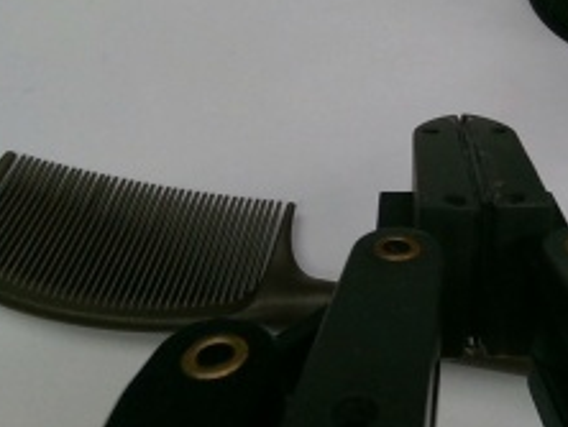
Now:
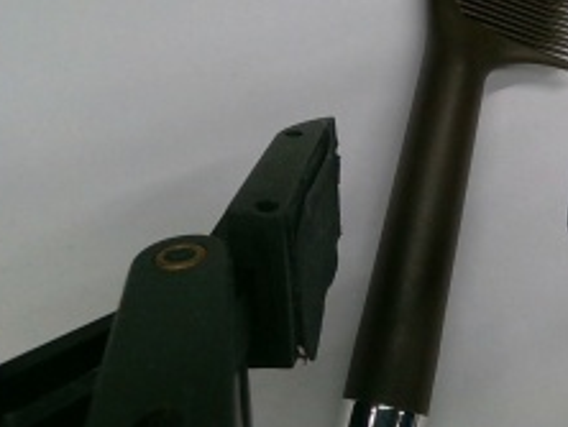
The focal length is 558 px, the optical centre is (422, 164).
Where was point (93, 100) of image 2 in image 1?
[4, 338]
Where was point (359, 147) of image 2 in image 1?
hidden
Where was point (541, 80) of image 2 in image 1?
hidden
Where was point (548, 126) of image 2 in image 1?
hidden
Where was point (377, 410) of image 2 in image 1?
out of view
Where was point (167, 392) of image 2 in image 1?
on the gripper
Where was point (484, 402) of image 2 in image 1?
out of view
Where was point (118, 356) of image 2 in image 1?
on the gripper
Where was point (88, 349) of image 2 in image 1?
on the gripper
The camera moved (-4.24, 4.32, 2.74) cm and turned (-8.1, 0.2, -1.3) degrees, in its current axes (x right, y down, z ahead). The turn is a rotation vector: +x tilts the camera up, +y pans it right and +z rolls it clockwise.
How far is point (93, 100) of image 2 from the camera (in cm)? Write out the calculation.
Same point in image 1: (4, 338)
Lens distortion: small
Corrected for the turn = (4, 338) rotated by (8.1, -0.2, 1.3) degrees = (11, 246)
Shift in y = 246 − 100 = 146 px
Pixels from centre = 246 − 164 = 82 px
Depth = (focal length × move down − pixels from centre × move ahead) / shift = (558 × 4.32 − 82 × 2.74) / 146 = (2410.56 − 224.68) / 146 = 2185.88 / 146 = 15.0 cm
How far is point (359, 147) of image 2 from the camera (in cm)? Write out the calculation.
Same point in image 1: hidden, so can't triangulate
Estimated depth ≈ 15.5 cm
